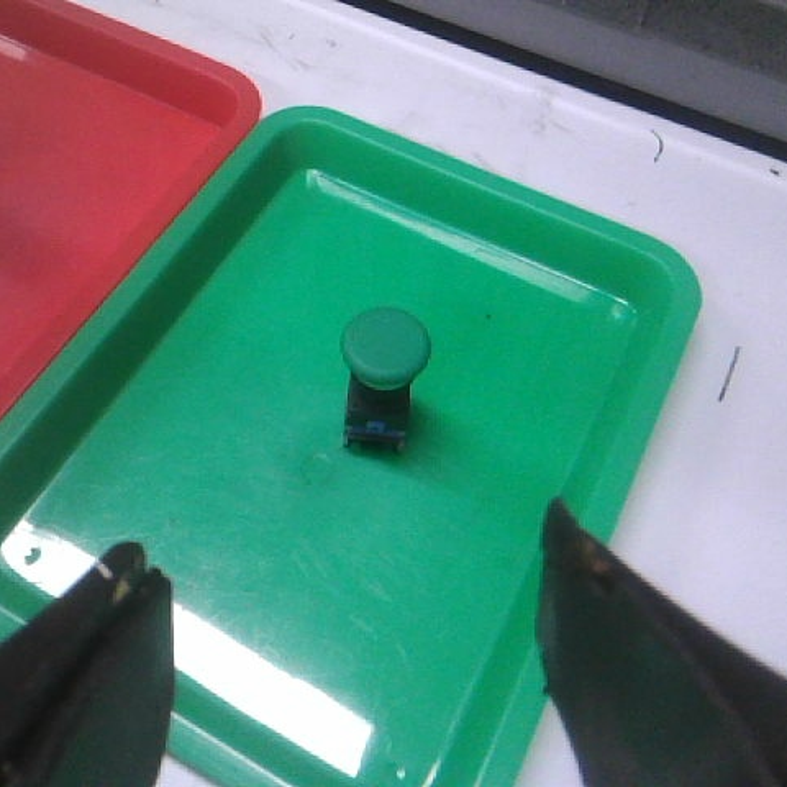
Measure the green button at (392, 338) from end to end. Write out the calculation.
True size ≈ 3.7 cm
Edges: (355, 376), (414, 317)
Apparent size = √((414 - 355)² + (376 - 317)²) = 83 px
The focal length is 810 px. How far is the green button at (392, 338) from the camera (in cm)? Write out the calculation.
Distance from the camera = focal length × true size / apparent size = 810 × 3.7 / 83 = 36.1 cm
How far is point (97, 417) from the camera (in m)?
0.40
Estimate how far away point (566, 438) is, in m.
0.40
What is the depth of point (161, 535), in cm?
36.9
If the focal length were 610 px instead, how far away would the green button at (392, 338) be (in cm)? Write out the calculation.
Distance from the camera = focal length × true size / apparent size = 610 × 3.7 / 83 = 27.2 cm
